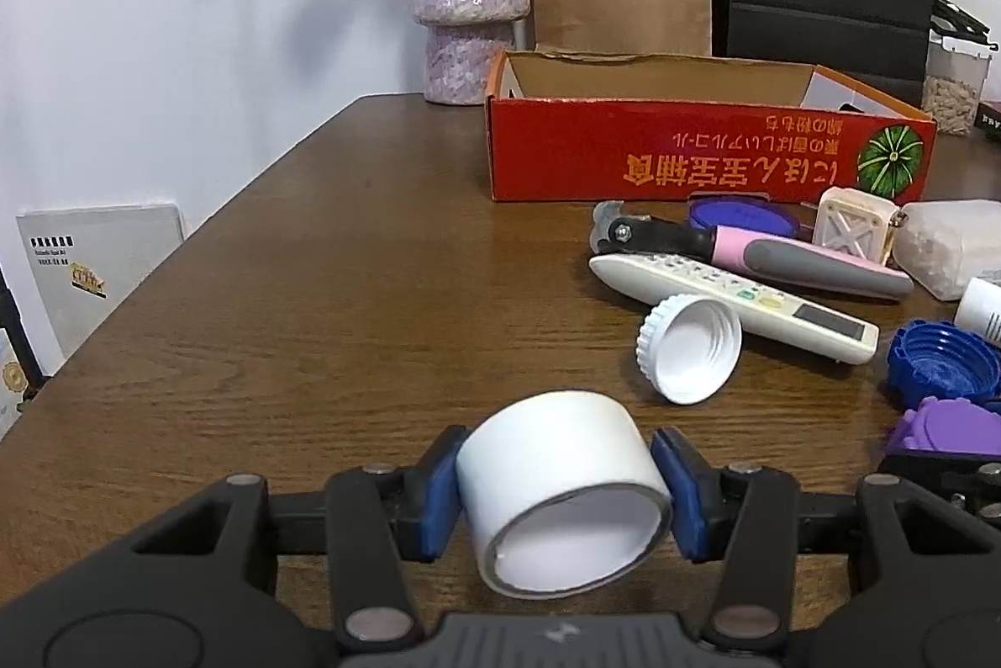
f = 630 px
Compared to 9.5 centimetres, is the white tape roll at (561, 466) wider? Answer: no
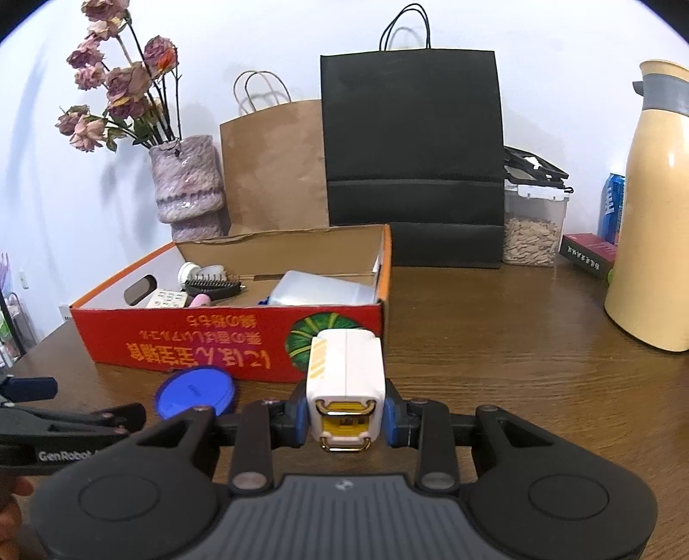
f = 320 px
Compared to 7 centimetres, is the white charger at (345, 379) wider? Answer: no
